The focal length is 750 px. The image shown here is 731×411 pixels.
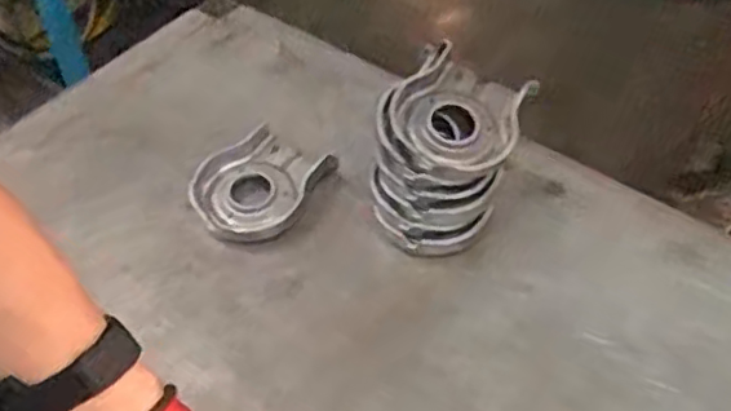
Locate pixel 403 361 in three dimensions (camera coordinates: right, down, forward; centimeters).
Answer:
(3.0, 12.4, 59.7)

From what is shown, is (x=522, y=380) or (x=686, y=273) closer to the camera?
(x=522, y=380)

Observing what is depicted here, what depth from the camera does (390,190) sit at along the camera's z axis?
0.630 metres

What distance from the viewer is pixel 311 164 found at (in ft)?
2.391

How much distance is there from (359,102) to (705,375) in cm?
41.0

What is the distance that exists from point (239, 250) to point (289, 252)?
44 millimetres

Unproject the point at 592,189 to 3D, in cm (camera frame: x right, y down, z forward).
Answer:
(21.4, -1.5, 70.8)

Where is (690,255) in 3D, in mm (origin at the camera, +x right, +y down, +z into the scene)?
(284, 44, 658)

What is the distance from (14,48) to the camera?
1.962 meters

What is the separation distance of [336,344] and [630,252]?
273 millimetres

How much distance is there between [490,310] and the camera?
62.7 centimetres

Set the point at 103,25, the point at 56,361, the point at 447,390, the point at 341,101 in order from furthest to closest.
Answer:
the point at 103,25 → the point at 341,101 → the point at 447,390 → the point at 56,361

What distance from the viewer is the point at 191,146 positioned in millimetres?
772

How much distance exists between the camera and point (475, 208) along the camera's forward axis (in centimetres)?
62.4

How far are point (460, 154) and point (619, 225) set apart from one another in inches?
7.04

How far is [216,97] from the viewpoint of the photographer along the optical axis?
0.822 metres

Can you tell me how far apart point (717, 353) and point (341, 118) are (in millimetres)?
408

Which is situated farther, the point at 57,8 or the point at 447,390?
the point at 57,8

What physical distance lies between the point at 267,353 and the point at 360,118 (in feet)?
0.905

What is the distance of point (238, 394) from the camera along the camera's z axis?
1.848 feet

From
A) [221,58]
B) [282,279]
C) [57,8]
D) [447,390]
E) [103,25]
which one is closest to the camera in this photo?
[447,390]

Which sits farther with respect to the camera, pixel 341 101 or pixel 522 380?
pixel 341 101

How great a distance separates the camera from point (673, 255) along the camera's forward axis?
66.1cm
